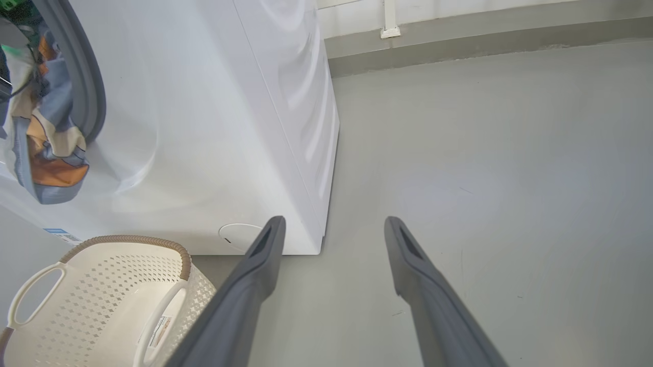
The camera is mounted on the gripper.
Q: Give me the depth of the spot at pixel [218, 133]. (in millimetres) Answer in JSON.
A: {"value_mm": 246}
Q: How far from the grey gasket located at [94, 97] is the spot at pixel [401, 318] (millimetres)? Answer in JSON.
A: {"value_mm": 460}
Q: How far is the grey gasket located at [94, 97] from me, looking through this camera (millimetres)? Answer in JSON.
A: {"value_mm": 250}
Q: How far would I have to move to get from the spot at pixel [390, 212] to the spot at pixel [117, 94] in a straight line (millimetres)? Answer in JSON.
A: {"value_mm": 431}
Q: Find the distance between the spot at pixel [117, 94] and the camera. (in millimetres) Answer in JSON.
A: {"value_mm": 246}
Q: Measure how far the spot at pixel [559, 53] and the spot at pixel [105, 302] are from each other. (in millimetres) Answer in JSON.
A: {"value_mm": 1281}
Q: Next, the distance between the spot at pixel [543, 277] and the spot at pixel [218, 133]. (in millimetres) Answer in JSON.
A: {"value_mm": 465}
